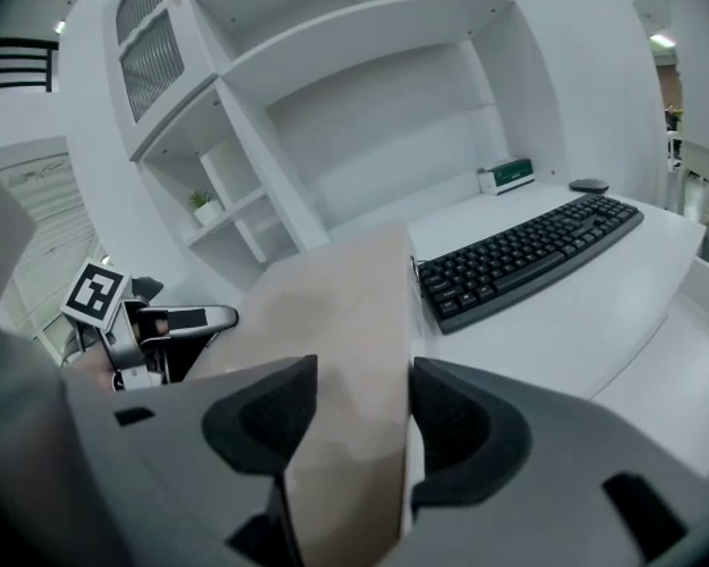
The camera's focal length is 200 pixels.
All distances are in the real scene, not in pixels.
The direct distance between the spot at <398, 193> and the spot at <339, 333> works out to 23.1 inches.
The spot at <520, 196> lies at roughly 16.1 inches from the camera.
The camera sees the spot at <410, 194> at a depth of 22.8 inches.
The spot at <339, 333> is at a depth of 5.2 inches.
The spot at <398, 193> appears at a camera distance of 23.5 inches.
